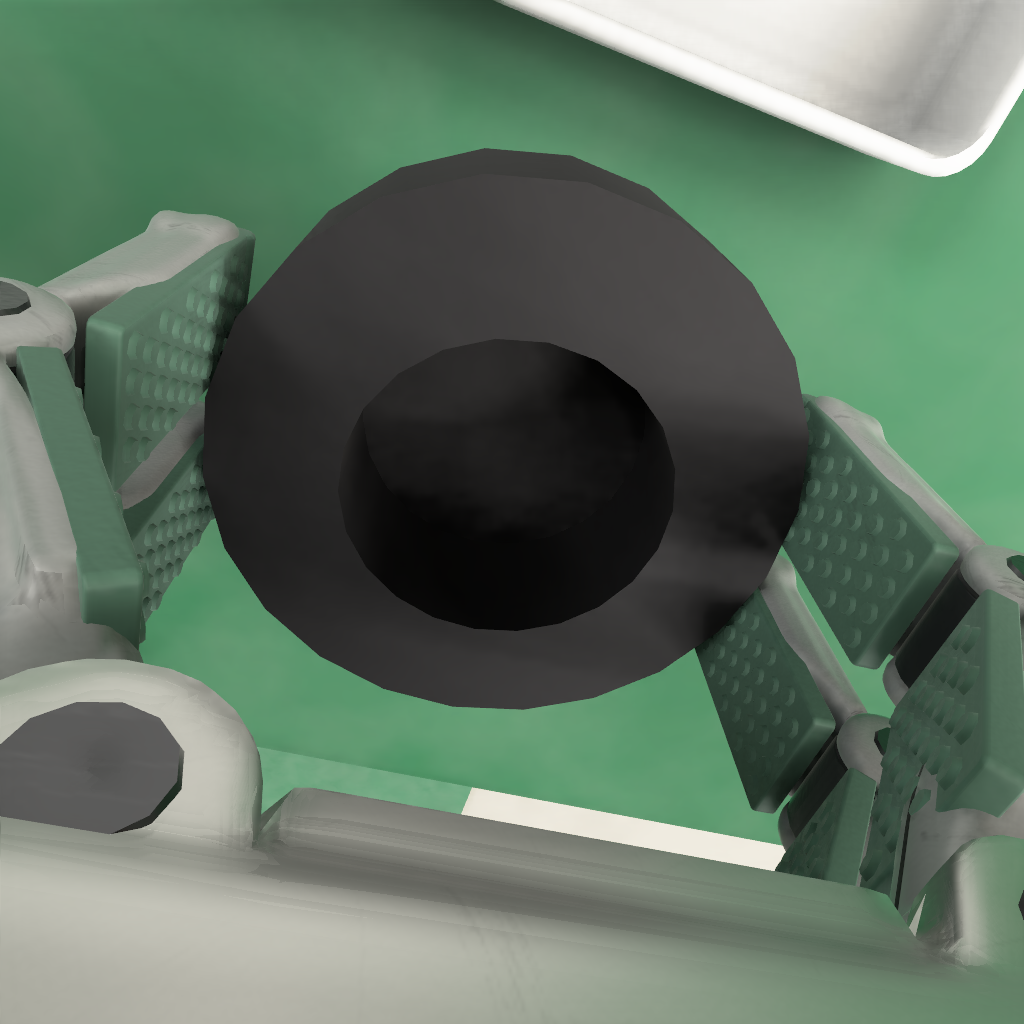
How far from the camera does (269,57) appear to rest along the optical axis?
181 mm

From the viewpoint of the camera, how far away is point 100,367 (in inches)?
3.16

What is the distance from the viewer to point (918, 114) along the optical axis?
183 millimetres

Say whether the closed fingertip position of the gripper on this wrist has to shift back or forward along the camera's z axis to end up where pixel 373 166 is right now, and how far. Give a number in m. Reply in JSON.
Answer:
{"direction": "forward", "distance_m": 0.065}

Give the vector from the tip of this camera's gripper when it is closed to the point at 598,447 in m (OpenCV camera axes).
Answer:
(0.018, -0.006, 0.013)

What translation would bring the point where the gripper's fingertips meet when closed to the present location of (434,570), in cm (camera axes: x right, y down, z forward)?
(-1.2, 1.6, 1.0)

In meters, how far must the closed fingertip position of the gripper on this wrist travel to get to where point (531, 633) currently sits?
0.026

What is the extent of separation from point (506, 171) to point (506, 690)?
3.33 inches

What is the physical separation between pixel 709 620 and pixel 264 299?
85 millimetres

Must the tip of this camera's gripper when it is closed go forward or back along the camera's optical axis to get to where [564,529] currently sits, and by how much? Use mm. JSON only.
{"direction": "forward", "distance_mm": 22}

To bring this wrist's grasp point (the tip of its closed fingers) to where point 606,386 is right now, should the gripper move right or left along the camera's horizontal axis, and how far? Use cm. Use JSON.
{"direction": "right", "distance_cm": 1.8}

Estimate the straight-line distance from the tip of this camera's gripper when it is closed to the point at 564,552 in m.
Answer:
0.024

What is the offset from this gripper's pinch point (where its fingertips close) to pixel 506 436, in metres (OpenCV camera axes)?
(0.001, -0.008, 0.012)

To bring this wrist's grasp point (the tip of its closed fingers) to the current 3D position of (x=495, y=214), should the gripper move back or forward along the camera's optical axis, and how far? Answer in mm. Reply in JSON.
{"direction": "back", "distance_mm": 31}

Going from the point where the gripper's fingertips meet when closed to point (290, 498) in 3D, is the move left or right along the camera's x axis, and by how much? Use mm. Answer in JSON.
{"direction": "left", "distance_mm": 31}

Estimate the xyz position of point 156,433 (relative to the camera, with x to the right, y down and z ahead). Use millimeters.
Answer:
(-43, -10, 97)

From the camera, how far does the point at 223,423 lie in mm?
112

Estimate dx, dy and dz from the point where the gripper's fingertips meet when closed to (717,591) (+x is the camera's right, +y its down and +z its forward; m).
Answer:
(0.036, 0.018, 0.000)

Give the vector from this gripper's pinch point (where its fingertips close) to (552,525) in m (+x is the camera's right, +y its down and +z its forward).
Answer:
(0.010, 0.008, 0.022)

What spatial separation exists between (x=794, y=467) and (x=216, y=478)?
8.6cm
